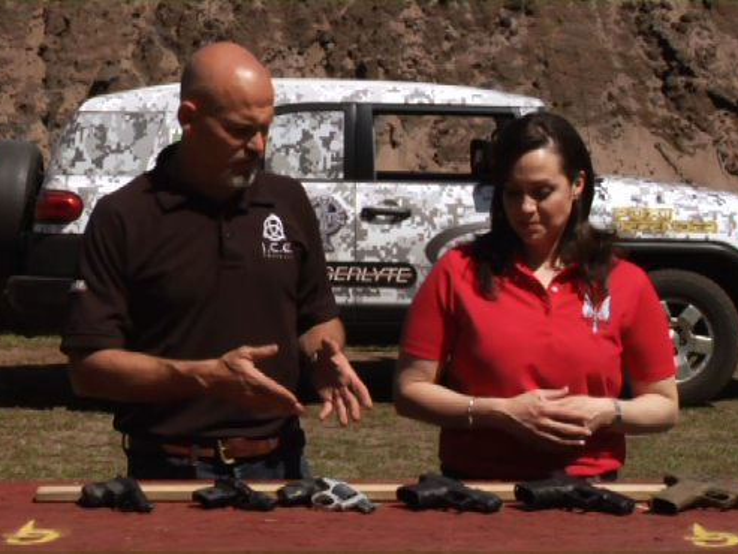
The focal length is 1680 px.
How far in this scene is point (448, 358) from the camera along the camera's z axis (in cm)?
395

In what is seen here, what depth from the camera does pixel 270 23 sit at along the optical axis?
74.3 feet

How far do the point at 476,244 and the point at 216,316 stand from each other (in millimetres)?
635

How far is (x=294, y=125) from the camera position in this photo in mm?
9893

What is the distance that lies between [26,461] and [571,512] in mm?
5517

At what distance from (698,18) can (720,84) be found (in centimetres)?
118

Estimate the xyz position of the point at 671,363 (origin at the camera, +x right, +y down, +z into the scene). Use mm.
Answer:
(695, 198, 3856)

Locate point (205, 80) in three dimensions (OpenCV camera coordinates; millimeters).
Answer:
(-350, -422, 3617)

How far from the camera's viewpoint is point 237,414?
381cm

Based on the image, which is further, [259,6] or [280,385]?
[259,6]

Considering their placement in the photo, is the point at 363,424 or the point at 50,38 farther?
the point at 50,38

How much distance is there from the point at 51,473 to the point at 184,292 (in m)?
4.47

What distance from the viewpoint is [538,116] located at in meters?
3.90

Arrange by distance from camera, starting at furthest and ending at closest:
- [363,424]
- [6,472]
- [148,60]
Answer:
1. [148,60]
2. [363,424]
3. [6,472]

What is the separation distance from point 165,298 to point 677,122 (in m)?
19.6

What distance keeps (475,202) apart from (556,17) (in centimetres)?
1377

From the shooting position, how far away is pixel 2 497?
11.4ft

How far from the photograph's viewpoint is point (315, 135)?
9922 millimetres

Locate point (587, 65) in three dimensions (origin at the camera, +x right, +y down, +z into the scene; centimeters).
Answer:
(296, -287, 2274)

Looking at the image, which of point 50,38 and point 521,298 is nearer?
point 521,298

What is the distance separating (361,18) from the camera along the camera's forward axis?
74.4 ft

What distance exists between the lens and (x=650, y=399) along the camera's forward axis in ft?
12.5

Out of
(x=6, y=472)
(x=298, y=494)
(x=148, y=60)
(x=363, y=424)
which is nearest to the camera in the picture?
(x=298, y=494)
